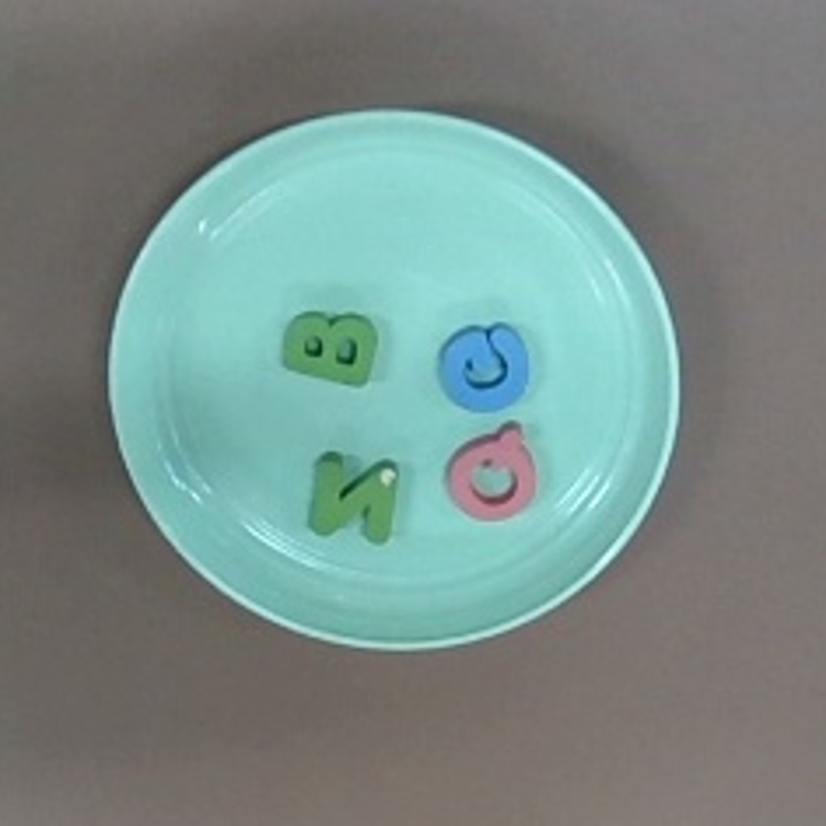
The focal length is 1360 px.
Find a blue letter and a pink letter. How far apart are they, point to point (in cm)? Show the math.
Blue letter: at (484, 362), depth ≈ 48.5 cm
Pink letter: at (491, 477), depth ≈ 50.4 cm
Gap across the image ≈ 4.1 cm
Depth gap = 50.4 − 48.5 = 1.9 cm
Total distance = √(gap across the image² + depth gap²) = √(4.1² + 1.9²) = 4.5 cm
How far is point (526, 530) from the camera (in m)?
0.51
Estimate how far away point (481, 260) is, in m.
0.47
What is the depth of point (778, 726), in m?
0.55
